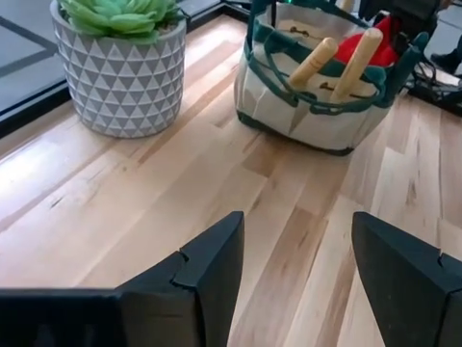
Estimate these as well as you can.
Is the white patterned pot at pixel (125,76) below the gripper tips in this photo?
no
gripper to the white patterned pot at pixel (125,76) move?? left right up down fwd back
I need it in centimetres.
15.7 to the left, then 4.3 up, then 23.3 forward
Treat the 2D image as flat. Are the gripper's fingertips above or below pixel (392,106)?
below
